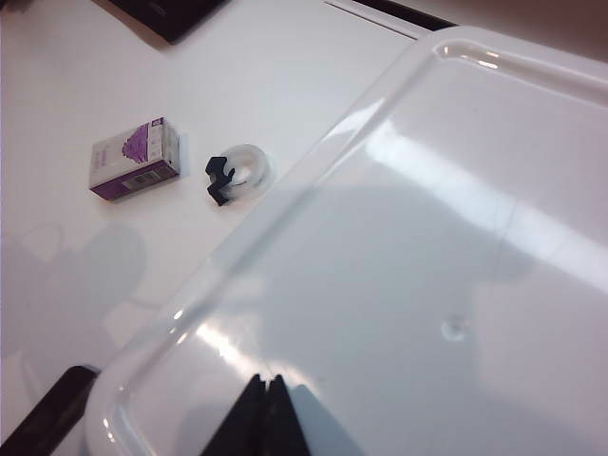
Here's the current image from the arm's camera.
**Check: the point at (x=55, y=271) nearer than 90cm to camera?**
yes

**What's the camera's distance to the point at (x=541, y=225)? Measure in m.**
It's about 0.258m away.

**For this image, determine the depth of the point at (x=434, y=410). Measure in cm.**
The depth is 23.0cm.

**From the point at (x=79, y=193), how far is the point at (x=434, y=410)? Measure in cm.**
Looks like 38.0cm.

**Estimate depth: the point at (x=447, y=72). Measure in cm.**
It's roughly 33.8cm from the lens.

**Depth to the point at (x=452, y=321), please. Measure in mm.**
Around 249mm.

